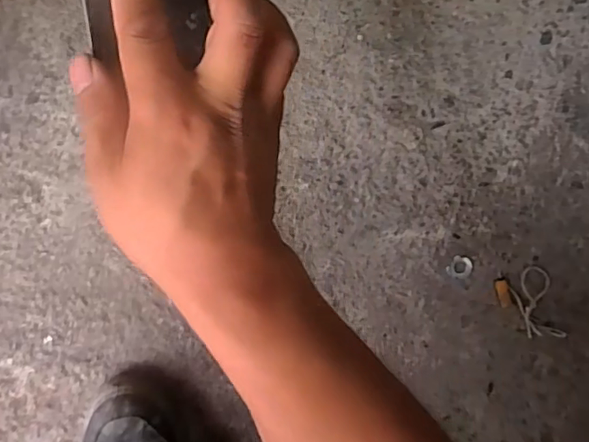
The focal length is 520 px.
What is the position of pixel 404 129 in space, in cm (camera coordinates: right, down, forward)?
(10.4, -8.9, 49.6)

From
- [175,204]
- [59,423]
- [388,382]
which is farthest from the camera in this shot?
[59,423]

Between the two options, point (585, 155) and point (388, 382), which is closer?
point (388, 382)

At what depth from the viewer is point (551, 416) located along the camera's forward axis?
575mm

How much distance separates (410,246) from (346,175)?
9.6cm

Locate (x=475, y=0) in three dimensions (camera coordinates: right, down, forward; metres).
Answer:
(0.169, -0.208, 0.476)

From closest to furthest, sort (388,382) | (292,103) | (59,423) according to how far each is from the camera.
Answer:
(388,382)
(292,103)
(59,423)

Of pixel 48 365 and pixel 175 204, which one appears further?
pixel 48 365

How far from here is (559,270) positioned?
0.542 m

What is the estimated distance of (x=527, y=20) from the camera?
48.4 centimetres

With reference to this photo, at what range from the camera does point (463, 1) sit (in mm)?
475

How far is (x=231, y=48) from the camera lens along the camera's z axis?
202mm

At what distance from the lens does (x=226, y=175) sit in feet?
0.702

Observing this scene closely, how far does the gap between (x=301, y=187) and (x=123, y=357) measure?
243mm

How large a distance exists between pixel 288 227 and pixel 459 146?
18.3cm

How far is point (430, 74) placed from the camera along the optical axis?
487 mm

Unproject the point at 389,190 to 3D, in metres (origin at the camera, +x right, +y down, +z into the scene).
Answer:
(0.091, -0.031, 0.507)

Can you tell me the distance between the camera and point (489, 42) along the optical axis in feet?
1.594

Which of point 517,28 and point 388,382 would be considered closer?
point 388,382

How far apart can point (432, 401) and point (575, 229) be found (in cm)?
22.5

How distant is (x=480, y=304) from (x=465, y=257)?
0.167 feet

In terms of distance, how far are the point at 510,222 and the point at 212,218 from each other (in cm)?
39.8

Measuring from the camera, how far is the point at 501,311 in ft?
1.783
